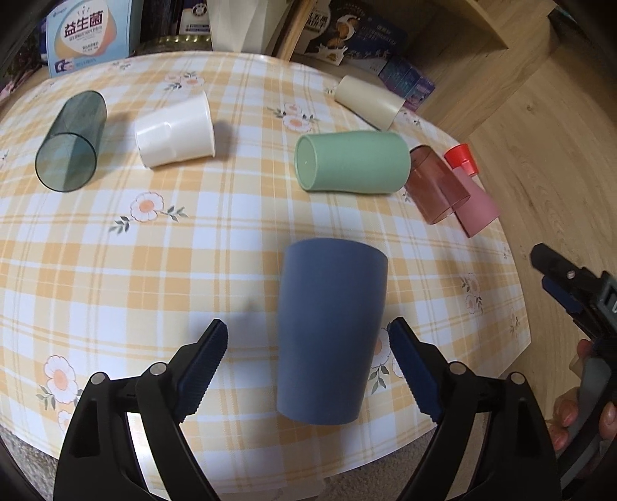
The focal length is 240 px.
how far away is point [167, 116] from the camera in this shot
Around 5.6 inches.

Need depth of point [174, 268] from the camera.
Around 6.1 inches.

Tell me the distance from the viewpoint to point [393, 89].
Around 21.0 inches.

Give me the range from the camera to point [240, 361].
Around 5.8 inches.

